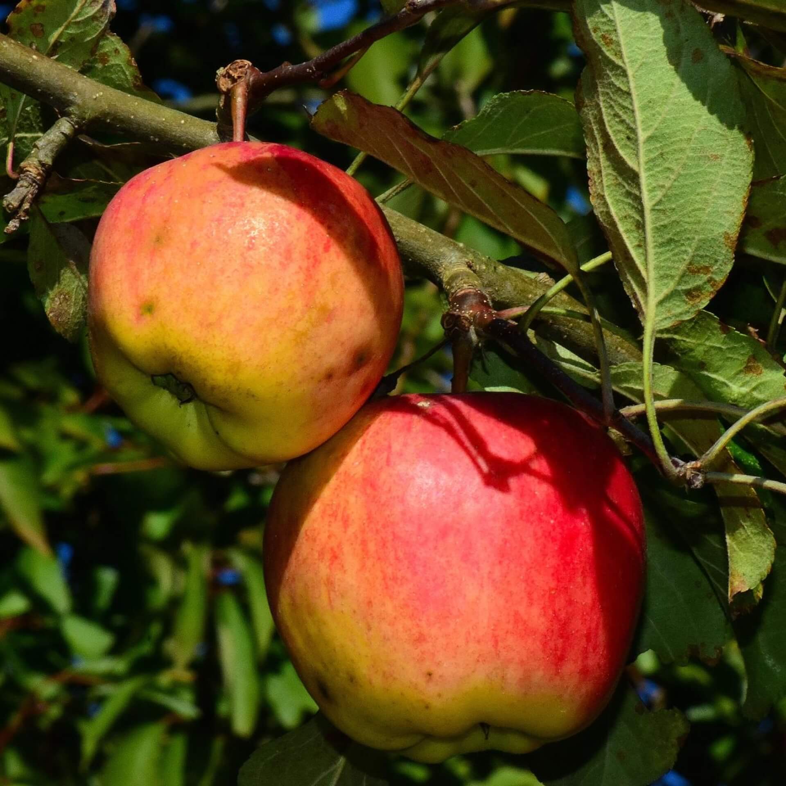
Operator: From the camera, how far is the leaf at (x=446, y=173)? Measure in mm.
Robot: Approximately 304 mm.
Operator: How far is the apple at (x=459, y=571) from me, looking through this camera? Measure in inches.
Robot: The camera is 12.0 in from the apple at (x=459, y=571).
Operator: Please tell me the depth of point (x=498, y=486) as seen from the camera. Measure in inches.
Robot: The depth is 12.3 in.
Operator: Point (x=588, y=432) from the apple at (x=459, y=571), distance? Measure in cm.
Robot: It's about 4.5 cm.
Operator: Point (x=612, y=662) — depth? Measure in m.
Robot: Approximately 0.323 m.
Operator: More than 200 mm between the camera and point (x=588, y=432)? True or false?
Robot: true
